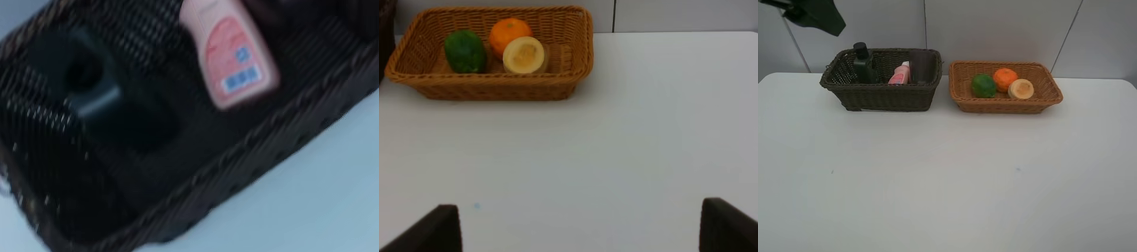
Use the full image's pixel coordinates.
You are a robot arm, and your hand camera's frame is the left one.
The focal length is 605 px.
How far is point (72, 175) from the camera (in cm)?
45.7
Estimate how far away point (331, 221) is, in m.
0.444
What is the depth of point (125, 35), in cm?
47.5
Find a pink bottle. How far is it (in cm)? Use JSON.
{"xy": [227, 45], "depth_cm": 43.7}
